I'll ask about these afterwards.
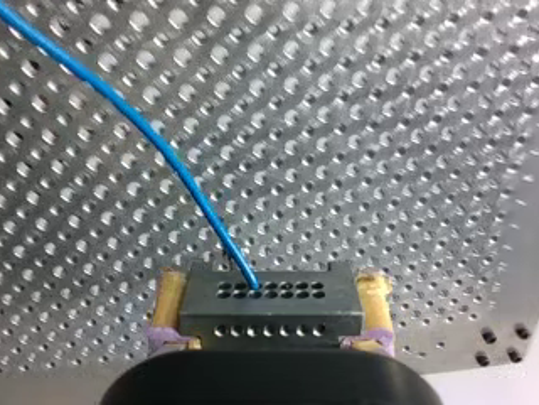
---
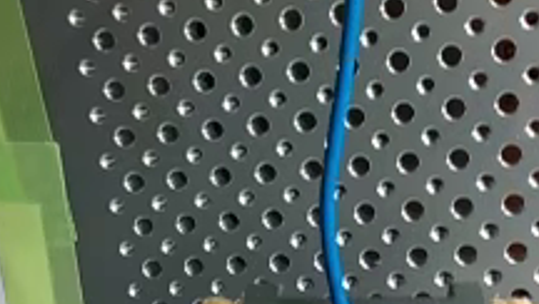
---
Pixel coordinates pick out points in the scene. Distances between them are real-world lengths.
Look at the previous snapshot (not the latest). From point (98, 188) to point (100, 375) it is 6.8 inches.
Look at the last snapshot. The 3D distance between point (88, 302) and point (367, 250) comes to 5.3 inches.
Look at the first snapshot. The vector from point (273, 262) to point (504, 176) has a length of 6.6 inches.
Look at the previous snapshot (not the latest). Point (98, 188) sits 12.4 inches from the camera.
